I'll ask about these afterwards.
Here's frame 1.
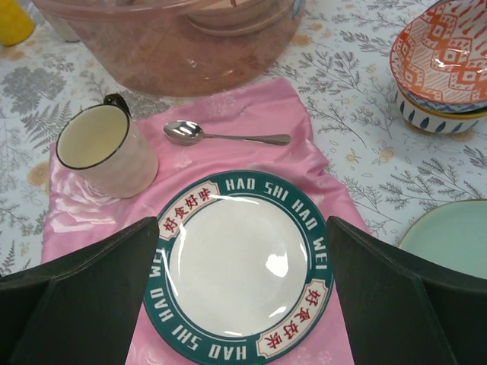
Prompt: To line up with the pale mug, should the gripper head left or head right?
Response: Left.

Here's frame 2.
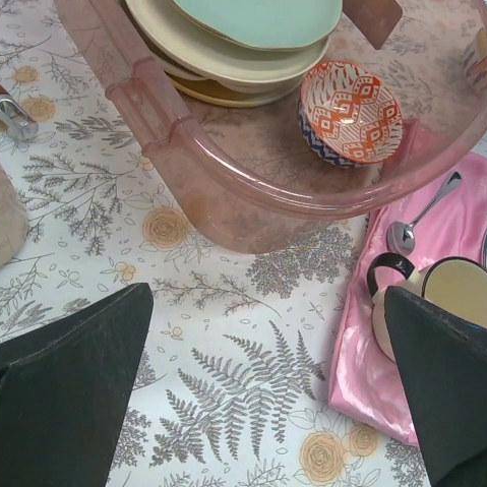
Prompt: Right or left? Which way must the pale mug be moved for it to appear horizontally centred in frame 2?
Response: Left.

